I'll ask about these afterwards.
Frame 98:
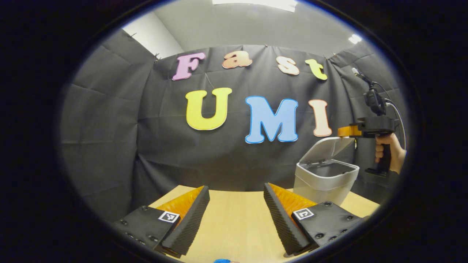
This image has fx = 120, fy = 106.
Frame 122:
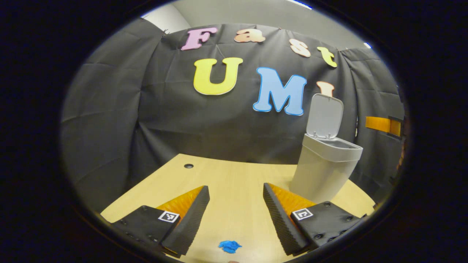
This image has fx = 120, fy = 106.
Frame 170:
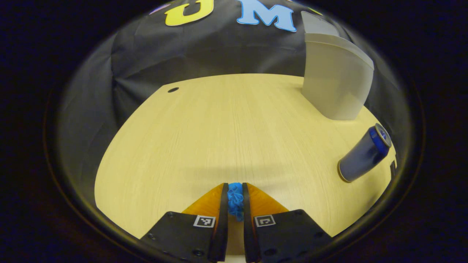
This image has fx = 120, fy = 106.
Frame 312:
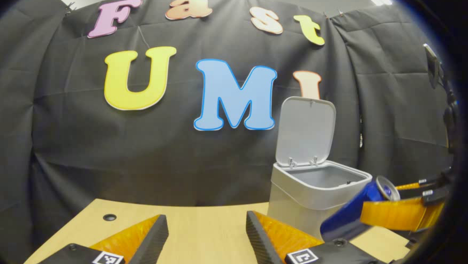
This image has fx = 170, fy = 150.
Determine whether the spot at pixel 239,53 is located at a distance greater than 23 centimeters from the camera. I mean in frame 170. Yep.
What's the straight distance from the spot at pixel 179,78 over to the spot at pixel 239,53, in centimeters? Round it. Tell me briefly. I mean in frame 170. 34 centimeters
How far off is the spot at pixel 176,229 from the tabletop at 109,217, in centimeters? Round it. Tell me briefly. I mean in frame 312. Roughly 25 centimeters.
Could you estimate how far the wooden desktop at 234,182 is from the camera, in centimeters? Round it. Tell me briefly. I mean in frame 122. It's roughly 48 centimeters from the lens.
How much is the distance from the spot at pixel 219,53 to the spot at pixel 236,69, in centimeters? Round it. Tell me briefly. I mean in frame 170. The distance is about 13 centimeters.
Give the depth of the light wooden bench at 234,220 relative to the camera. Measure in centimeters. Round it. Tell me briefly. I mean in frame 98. About 33 centimeters.
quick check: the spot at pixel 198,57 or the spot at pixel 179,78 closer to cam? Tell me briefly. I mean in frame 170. It's the spot at pixel 198,57.
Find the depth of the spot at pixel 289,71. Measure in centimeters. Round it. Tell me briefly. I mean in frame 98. 55 centimeters or so.
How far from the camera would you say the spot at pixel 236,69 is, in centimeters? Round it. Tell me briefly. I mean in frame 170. It's 49 centimeters away.
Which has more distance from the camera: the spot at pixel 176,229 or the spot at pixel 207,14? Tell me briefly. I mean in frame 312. I think the spot at pixel 207,14.
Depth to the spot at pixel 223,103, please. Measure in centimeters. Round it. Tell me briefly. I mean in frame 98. Depth: 58 centimeters.
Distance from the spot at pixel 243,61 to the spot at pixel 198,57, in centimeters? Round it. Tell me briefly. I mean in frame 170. My estimate is 21 centimeters.
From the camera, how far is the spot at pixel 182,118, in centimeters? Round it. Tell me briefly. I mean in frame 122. Looks like 64 centimeters.
